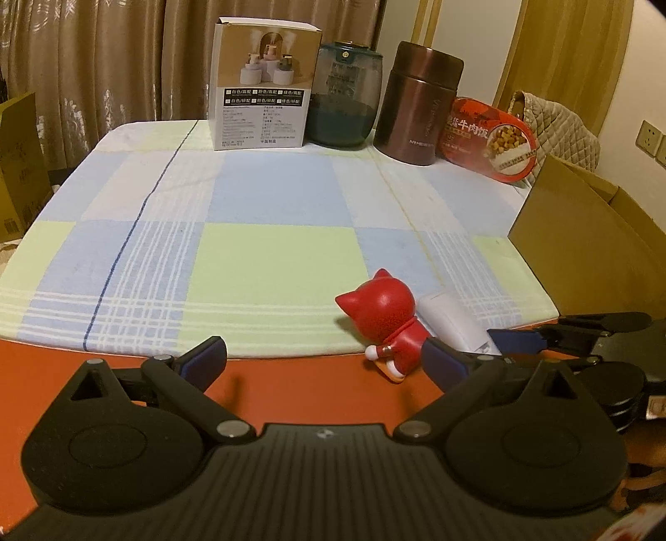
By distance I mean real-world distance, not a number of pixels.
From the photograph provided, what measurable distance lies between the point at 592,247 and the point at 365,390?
0.858 ft

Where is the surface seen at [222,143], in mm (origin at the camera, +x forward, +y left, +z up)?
(388, 141, 167)

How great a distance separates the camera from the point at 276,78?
13.78 inches

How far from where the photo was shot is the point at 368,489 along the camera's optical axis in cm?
4.4

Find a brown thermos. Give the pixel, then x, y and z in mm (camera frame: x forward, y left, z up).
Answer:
(421, 100), at (406, -142, 247)

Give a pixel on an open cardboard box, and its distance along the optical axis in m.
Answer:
(583,241), 0.238 m

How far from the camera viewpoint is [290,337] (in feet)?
0.684

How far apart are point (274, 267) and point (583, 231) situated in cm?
30.8

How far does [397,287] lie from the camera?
0.648 feet

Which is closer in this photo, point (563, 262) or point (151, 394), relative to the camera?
point (151, 394)

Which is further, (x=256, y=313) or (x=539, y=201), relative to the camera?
(x=539, y=201)

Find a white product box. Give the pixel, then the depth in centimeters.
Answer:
(262, 85), 35.2 centimeters

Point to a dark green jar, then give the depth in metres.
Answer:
(346, 94), 0.398 metres

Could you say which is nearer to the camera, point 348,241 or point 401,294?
point 401,294

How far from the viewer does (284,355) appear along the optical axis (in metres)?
0.198

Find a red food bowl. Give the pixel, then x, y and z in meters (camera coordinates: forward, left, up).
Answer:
(487, 140), at (0.480, -0.294, 0.228)

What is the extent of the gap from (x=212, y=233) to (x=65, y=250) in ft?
0.499

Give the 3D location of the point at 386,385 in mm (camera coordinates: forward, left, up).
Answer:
(194, -40, -80)

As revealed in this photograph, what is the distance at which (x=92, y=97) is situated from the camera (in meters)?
0.928

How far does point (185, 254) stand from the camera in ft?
0.809

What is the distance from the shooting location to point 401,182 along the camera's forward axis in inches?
16.22

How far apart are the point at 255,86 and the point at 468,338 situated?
1.222ft
